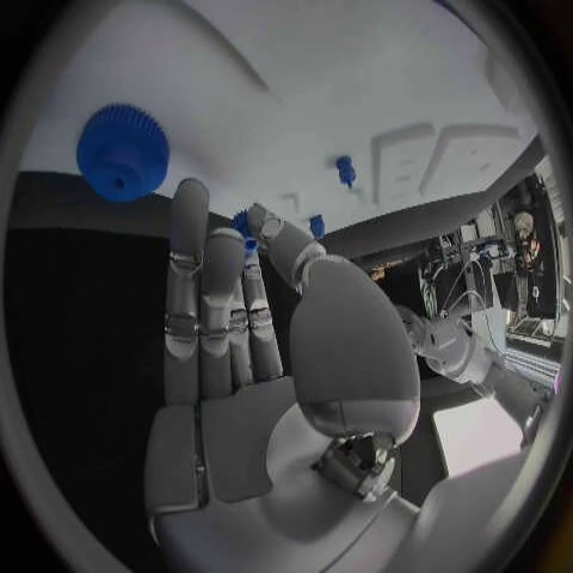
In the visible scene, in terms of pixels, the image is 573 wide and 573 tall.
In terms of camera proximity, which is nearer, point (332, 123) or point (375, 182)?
point (332, 123)

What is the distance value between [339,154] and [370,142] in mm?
26

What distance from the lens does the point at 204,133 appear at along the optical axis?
73 millimetres

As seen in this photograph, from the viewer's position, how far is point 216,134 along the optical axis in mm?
76

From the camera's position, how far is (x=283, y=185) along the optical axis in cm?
14.0

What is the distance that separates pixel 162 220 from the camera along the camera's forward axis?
0.484ft

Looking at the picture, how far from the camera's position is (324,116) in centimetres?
7.6

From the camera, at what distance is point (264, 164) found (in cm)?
11.0

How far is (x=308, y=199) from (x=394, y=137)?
0.103 metres

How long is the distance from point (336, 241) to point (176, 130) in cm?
35.0

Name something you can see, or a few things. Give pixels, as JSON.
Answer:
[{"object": "blue gear", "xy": [123, 148]}]

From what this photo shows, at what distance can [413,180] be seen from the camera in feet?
0.415

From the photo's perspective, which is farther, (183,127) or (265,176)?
(265,176)

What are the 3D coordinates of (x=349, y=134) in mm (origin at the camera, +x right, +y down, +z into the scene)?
(47, -85, 88)

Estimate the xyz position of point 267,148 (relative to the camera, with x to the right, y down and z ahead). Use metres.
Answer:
(-0.010, -0.077, 0.096)

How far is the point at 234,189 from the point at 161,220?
9.6 cm

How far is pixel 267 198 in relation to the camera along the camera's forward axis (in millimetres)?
155

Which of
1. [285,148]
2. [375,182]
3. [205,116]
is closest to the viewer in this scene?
[205,116]
